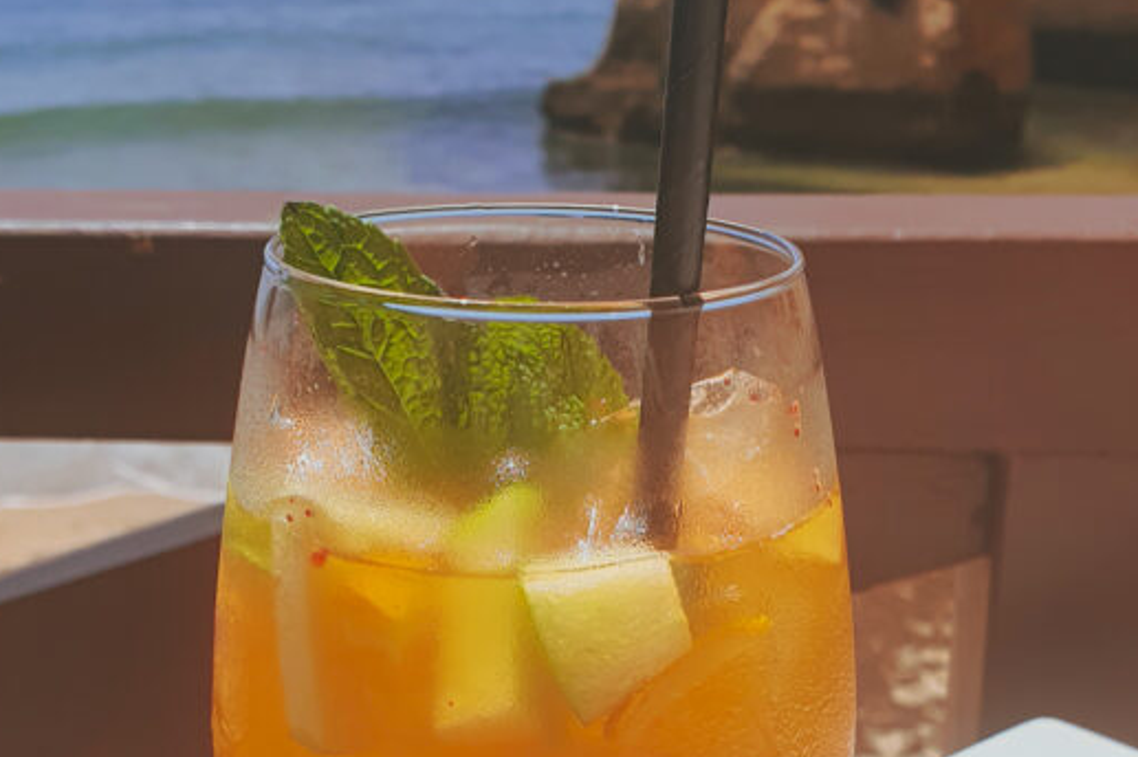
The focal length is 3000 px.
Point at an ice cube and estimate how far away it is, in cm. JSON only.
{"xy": [745, 461], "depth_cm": 40.5}
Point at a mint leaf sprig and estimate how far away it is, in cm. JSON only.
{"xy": [439, 355], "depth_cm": 37.3}
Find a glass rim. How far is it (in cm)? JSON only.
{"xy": [551, 311], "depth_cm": 36.4}
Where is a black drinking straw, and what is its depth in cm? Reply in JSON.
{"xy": [701, 14], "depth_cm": 37.8}
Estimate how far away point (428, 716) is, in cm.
38.4
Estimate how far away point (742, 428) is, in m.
0.403
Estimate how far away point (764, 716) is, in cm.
39.6
